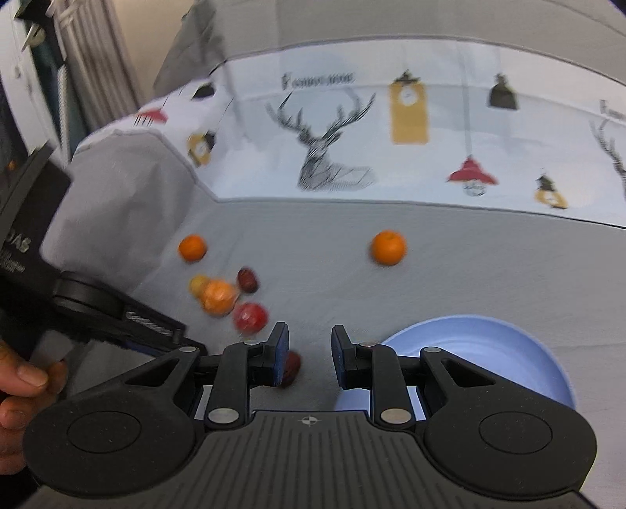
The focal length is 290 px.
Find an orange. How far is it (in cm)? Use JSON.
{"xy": [387, 248], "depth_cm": 30.7}
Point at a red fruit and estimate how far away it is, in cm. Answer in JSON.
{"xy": [250, 315], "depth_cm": 27.1}
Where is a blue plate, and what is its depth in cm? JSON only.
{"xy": [492, 343], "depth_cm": 21.0}
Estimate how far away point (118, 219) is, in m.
0.32
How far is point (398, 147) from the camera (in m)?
0.43
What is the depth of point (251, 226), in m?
0.41
